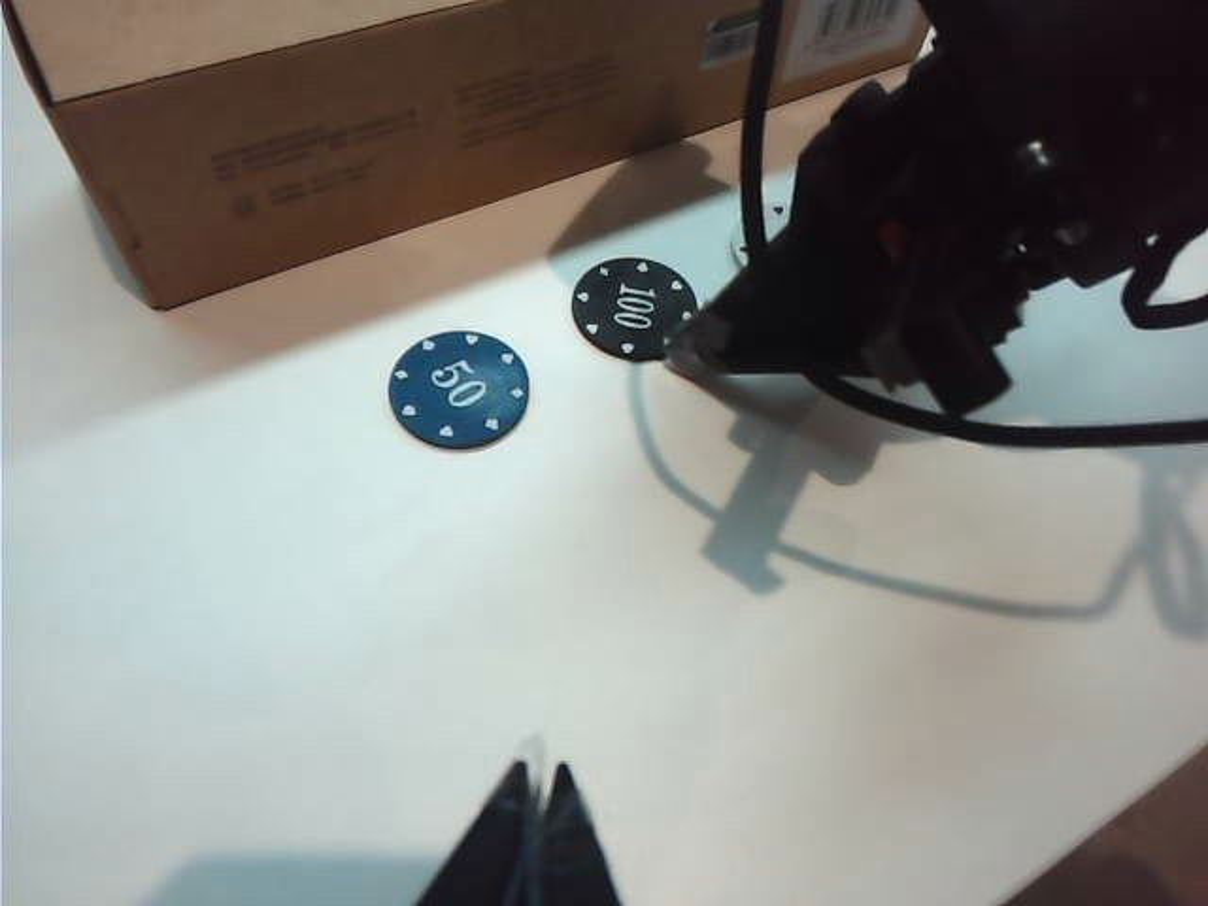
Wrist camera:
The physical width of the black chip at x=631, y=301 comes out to 3.3 centimetres.
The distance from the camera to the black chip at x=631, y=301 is 26.4 centimetres.
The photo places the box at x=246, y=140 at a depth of 22.3 centimetres.
